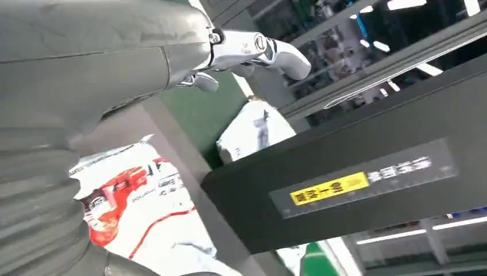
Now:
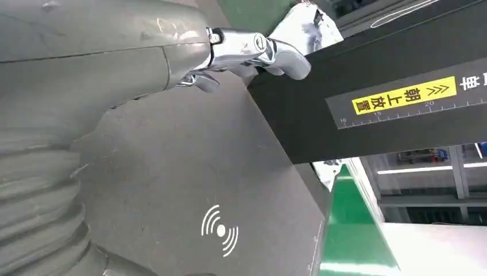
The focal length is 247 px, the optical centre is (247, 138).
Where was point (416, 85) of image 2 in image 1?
[337, 179]
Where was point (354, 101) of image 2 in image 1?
[292, 194]
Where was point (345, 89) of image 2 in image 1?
[284, 184]
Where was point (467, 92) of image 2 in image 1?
[375, 184]
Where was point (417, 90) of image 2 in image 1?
[339, 183]
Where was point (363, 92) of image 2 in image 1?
[298, 186]
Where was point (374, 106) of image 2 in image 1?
[309, 197]
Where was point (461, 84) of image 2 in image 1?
[369, 177]
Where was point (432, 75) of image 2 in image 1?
[348, 170]
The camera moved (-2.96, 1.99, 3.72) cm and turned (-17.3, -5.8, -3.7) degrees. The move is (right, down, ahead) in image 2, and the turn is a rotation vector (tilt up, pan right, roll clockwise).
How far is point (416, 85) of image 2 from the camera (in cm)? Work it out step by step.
Same point in image 1: (337, 179)
Lens distortion: small
Corrected for the turn = (337, 179) rotated by (17.3, 5.8, 3.7) degrees = (365, 111)
Shift in x = 365 − 416 = -51 px
Pixels from centre = 365 − 247 = 118 px
Depth = (focal length × move right − pixels from centre × move ahead) / shift = (247 × (-2.96) − 118 × 3.72) / (-51) = (-731.12 − 438.96) / (-51) = -1170.08 / (-51) = 22.9 cm
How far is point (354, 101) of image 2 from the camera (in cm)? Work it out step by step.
Same point in image 1: (292, 194)
Lens distortion: small
Corrected for the turn = (292, 194) rotated by (17.3, 5.8, 3.7) degrees = (316, 122)
Shift in x = 316 − 354 = -38 px
Pixels from centre = 316 − 247 = 69 px
Depth = (focal length × move right − pixels from centre × move ahead) / shift = (247 × (-2.96) − 69 × 3.72) / (-38) = (-731.12 − 256.68) / (-38) = -987.8 / (-38) = 26.0 cm
